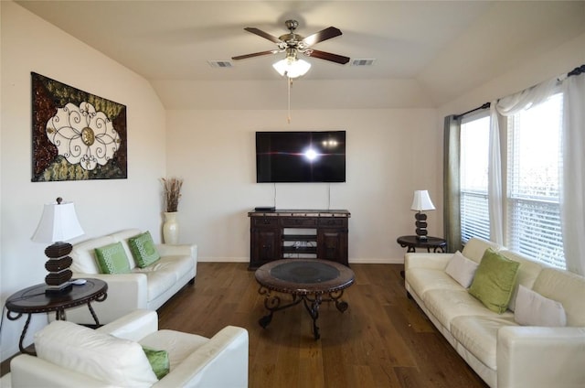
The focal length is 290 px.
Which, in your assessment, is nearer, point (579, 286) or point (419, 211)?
point (579, 286)

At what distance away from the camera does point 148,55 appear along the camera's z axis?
3.65 meters

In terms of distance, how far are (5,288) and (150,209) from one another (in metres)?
2.32

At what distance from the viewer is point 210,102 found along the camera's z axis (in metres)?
5.05

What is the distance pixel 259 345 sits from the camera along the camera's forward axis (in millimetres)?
2664

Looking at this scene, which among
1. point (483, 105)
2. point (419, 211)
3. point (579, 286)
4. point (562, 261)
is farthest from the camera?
point (419, 211)

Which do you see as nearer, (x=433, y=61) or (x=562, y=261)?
(x=562, y=261)

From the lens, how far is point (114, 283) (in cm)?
278

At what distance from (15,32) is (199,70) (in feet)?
6.52

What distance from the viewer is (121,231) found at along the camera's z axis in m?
3.76

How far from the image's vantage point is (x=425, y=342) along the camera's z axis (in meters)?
2.70

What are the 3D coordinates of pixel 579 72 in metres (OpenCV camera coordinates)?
(2.28, -0.96, 2.32)

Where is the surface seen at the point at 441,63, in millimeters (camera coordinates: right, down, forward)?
(1930, -1683, 3775)

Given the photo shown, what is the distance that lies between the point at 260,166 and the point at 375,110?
2244 mm

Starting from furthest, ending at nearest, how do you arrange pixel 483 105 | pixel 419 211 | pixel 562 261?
1. pixel 419 211
2. pixel 483 105
3. pixel 562 261

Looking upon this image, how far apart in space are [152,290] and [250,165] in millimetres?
2783

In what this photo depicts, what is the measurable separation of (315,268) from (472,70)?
120 inches

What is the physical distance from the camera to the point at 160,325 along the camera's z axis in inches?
119

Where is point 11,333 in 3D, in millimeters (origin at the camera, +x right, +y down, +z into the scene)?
(-2372, 1177, 2467)

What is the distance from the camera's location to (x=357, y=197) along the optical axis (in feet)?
17.1

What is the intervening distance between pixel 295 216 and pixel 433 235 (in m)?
2.48

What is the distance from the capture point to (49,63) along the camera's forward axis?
2.86 meters

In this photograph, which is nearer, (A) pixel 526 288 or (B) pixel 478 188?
(A) pixel 526 288
